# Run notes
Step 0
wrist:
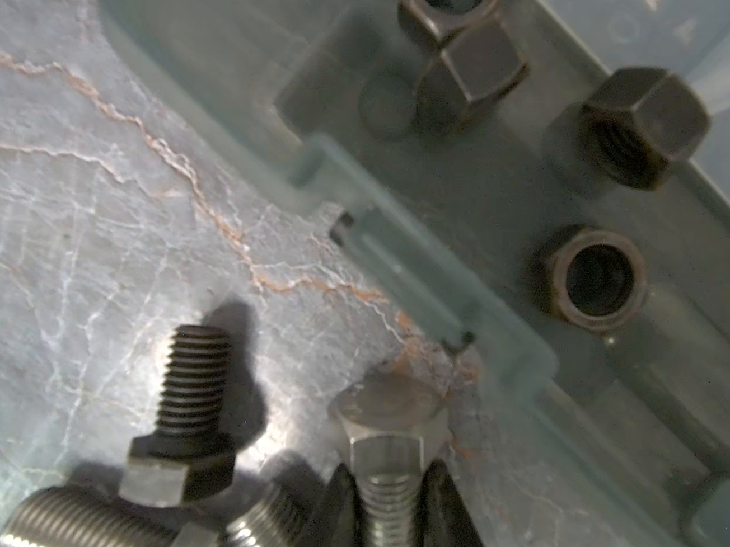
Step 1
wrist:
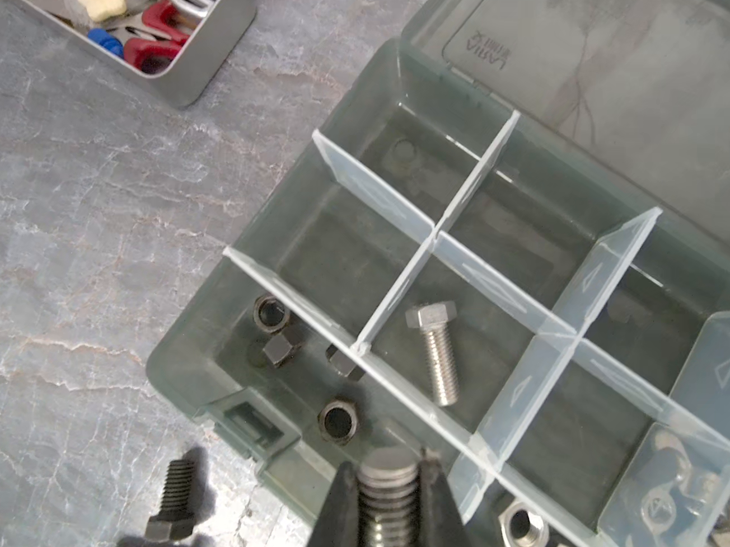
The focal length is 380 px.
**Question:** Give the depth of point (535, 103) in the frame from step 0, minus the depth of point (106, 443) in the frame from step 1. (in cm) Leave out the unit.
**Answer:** -13.8

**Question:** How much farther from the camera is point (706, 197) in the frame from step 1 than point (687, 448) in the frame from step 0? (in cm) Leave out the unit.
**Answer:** 11.8

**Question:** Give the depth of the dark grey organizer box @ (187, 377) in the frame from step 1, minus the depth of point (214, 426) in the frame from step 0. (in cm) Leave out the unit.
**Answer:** 10.4

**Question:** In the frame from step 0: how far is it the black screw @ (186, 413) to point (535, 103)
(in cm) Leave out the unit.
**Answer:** 10.2

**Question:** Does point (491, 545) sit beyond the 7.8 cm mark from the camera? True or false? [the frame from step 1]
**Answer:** True

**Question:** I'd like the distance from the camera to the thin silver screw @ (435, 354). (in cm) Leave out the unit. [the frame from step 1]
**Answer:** 19.3

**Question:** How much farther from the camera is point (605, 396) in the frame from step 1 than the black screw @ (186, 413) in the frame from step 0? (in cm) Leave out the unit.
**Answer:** 11.1

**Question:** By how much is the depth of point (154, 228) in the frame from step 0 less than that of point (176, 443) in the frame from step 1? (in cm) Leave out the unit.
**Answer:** 12.2

